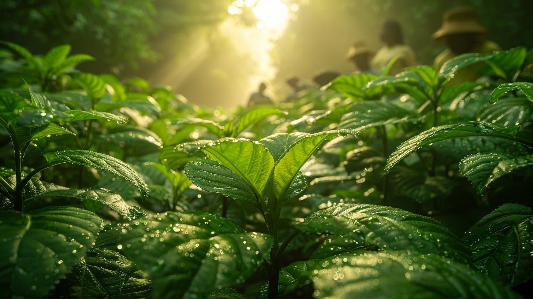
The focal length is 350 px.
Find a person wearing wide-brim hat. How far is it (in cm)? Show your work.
Pixel: (462, 40)
Edge pixels: (460, 7), (465, 81)
Size in the image = √((465 - 460)² + (81 - 7)²) = 74 px
Real size ≈ 50.8 cm
Distance = focal length × real size / size in the image = 350 × 50.8 / 74 = 240.3 cm
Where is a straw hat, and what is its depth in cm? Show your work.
Pixel: (459, 23)
Edge pixels: (431, 34), (477, 19)
Size in the image = √((477 - 431)² + (34 - 19)²) = 48 px
Real size ≈ 34.8 cm
Distance = focal length × real size / size in the image = 350 × 34.8 / 48 = 253.7 cm
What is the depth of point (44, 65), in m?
1.22
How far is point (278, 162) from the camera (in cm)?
77.1
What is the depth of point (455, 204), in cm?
97.5
